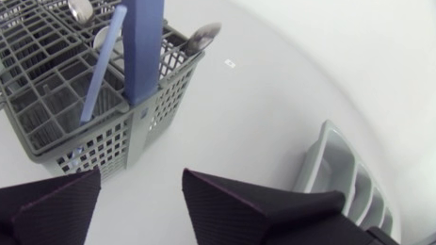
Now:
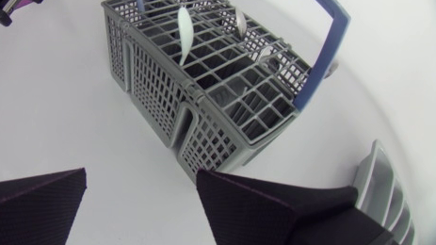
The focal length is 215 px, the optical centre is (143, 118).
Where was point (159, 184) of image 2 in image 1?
hidden
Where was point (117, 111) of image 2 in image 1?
[3, 120]
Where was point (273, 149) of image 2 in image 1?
[173, 145]
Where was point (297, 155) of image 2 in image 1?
[208, 150]
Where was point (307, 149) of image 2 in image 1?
[225, 140]
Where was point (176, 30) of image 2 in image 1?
[15, 33]
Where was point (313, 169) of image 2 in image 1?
[233, 164]
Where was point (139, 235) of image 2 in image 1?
hidden
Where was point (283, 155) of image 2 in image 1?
[188, 152]
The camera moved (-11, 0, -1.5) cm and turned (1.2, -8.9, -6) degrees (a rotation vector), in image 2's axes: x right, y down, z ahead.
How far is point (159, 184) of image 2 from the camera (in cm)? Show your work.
Match in image 1: hidden, so can't triangulate
Estimated depth ≈ 22.8 cm
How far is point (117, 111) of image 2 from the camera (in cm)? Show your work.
Match in image 1: (3, 120)
Lens distortion: too large to triangulate
Estimated depth ≈ 28.0 cm
